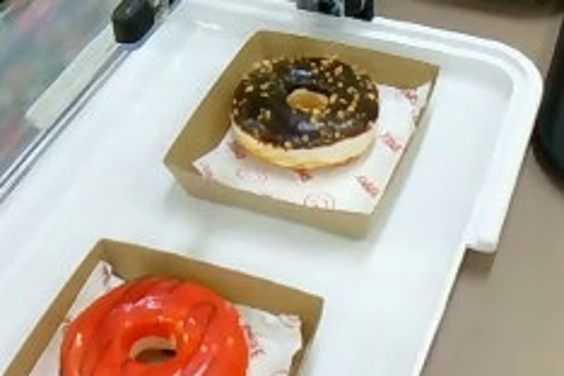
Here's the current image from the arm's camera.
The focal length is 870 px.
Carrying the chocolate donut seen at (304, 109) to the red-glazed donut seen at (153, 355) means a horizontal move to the left in the frame.
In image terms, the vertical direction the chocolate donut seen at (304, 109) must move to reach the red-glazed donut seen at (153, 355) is down.
